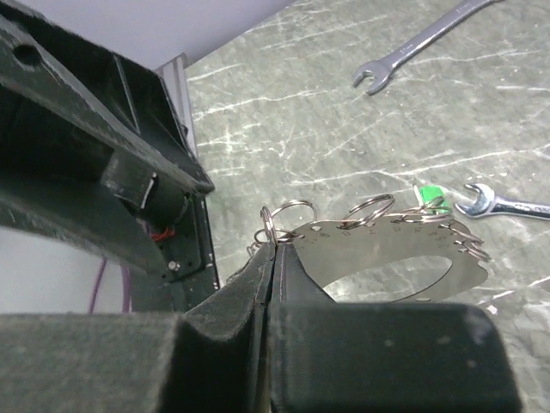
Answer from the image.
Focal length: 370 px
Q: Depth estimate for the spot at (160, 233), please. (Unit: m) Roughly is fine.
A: roughly 0.49 meters
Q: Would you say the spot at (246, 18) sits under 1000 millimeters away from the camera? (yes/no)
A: yes
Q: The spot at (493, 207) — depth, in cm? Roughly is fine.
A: roughly 33 centimeters
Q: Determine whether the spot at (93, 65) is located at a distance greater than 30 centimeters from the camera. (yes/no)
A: no
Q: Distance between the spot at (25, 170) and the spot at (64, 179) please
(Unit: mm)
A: roughly 17 millimeters
